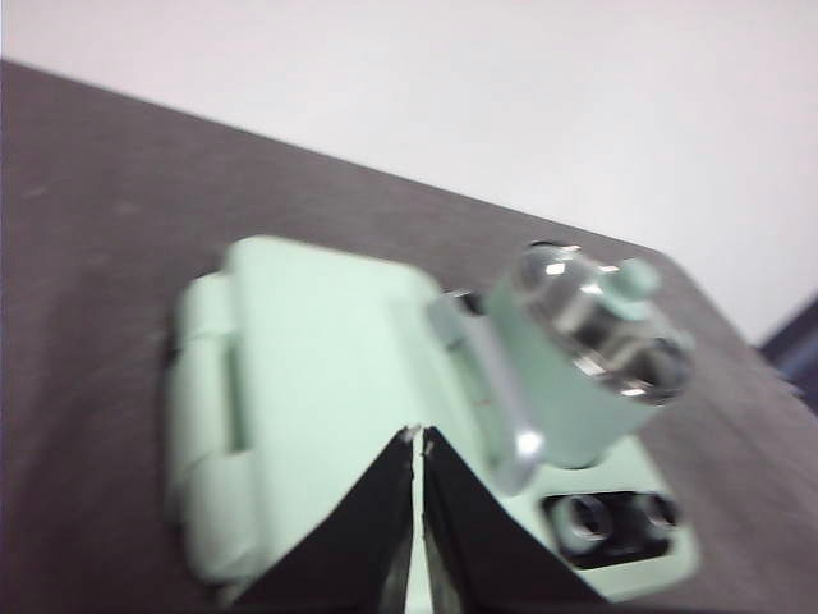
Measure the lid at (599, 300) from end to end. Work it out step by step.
Actual size ≈ 14.8 cm
Opposite edges: (545, 243), (683, 387)
Size in the image = sqrt((683 - 545)^2 + (387 - 243)^2) = 199 px
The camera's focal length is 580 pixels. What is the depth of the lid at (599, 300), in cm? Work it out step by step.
Distance = focal length * actual size / size in the image = 580 * 14.8 / 199 = 43.1 cm
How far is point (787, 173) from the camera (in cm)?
105.0
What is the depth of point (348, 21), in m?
0.63
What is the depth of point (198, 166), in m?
0.58
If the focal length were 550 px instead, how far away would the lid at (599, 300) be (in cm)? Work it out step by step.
Distance = focal length * actual size / size in the image = 550 * 14.8 / 199 = 40.9 cm
